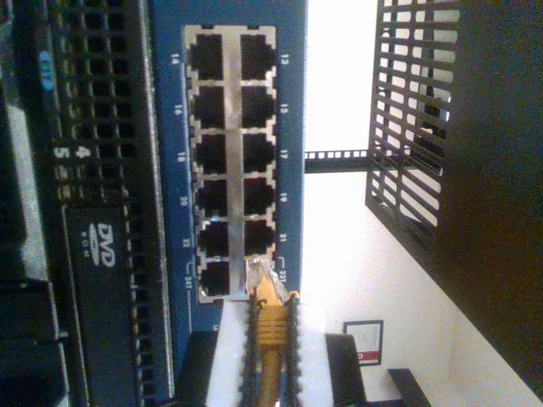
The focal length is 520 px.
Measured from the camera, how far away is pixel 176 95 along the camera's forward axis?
150 mm

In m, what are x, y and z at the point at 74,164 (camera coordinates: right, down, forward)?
(-0.056, -0.010, 0.142)

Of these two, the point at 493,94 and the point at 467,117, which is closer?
the point at 493,94

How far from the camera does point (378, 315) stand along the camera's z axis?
2916 mm

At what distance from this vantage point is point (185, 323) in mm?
175

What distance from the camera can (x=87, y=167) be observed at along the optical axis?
143 mm

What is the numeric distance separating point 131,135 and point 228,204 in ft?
0.13

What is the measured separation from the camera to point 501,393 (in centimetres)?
273.2

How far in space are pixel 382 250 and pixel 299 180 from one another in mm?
2775

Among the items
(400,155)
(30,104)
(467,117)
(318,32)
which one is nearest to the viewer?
(30,104)

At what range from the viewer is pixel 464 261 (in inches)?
14.94

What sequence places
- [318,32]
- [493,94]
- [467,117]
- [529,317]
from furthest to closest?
[318,32]
[467,117]
[493,94]
[529,317]

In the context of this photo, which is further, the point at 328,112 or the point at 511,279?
the point at 328,112

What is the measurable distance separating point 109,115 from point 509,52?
26.2cm

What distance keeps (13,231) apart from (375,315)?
2911 millimetres

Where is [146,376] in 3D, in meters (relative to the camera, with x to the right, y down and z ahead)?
(-0.043, 0.057, 0.169)

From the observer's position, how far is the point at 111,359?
6.45 inches

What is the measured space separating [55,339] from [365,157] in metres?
0.79

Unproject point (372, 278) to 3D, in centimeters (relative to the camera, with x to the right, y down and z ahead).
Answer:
(53.0, 42.9, 288.6)

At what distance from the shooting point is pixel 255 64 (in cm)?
15.2

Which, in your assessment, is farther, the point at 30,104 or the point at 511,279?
the point at 511,279

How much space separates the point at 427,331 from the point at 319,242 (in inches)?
31.76

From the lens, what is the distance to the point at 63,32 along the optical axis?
0.429ft
